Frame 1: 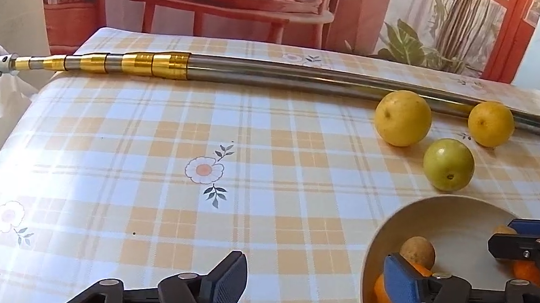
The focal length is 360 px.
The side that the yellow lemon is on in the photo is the right.
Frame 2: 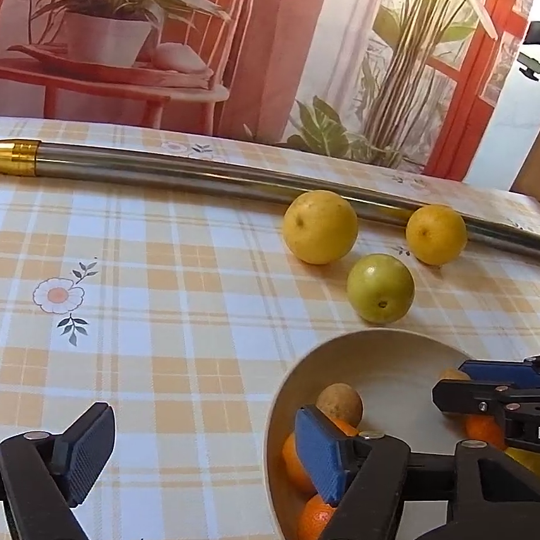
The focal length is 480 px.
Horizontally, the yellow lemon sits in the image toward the right.
